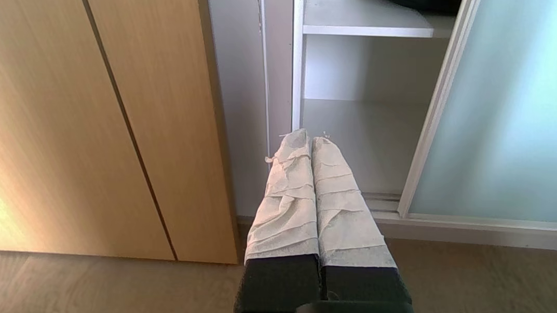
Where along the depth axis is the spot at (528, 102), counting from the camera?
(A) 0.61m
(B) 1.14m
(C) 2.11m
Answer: A
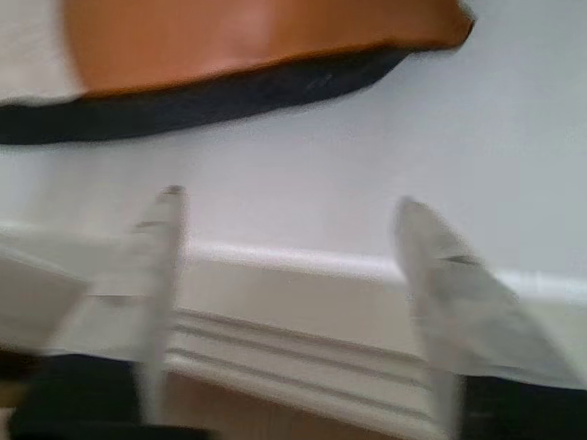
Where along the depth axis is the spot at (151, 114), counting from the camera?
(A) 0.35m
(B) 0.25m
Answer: B
